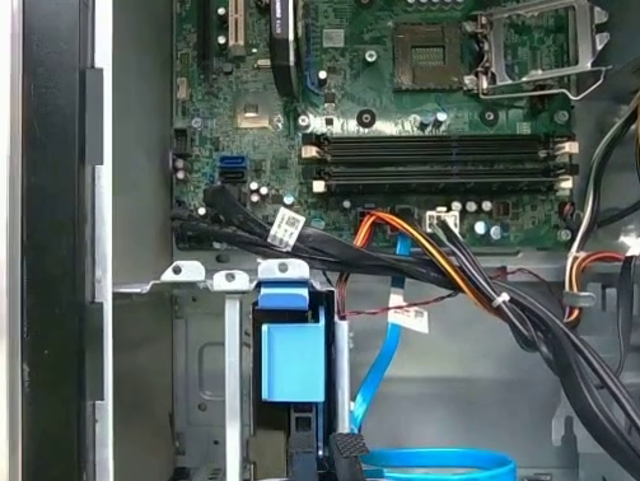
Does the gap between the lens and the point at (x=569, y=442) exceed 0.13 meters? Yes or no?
yes
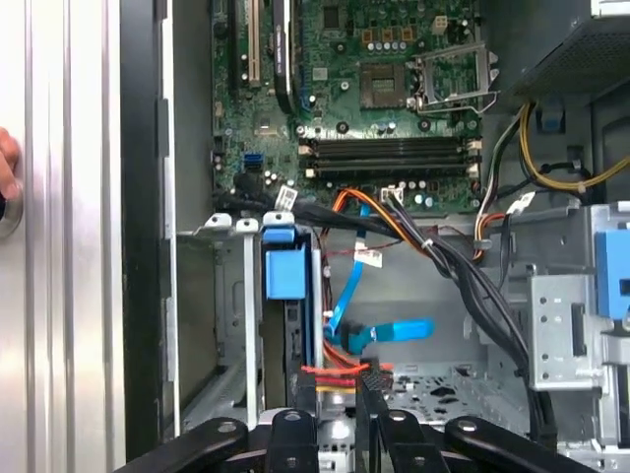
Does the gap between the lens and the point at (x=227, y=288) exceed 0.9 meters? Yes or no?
no
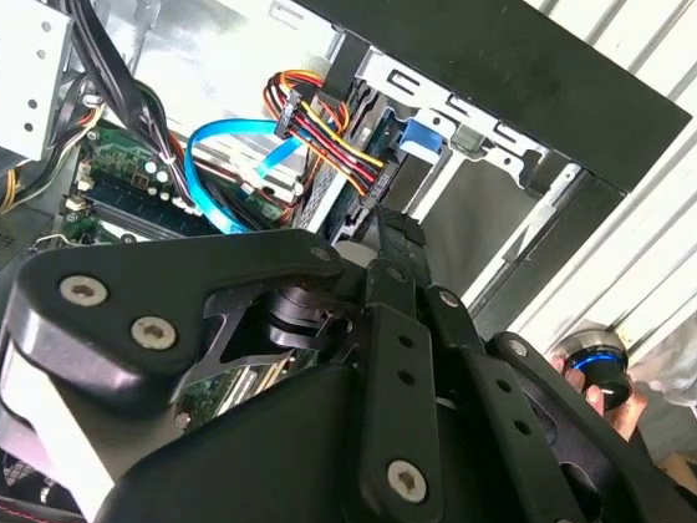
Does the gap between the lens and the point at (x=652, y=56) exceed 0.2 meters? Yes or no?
yes
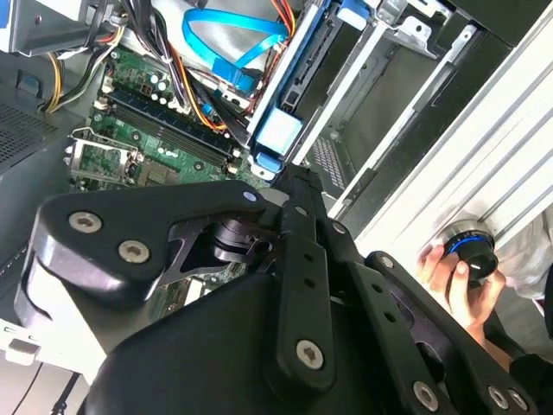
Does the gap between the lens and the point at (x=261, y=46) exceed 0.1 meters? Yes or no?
yes
